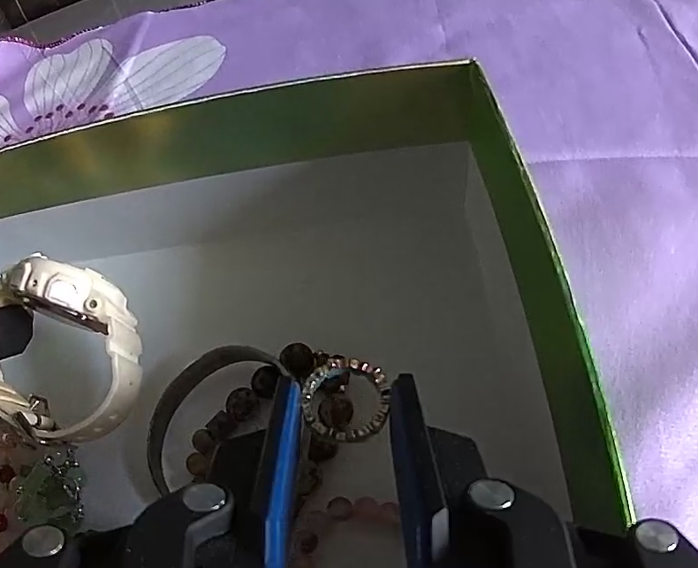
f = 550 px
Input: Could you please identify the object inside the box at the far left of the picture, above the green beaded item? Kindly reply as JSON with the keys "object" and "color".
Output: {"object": "wristwatch", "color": "cream"}
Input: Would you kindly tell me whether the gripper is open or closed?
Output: Open, with its jaws apart.
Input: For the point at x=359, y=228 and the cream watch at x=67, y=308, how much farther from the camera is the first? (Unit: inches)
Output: 2.4
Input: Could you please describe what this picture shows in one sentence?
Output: A dark gripper with a blue-edged jaw reaches over an open box with green sides containing beaded bracelets, a sparkly ring-shaped piece and other accessories, all resting on a purple cloth.
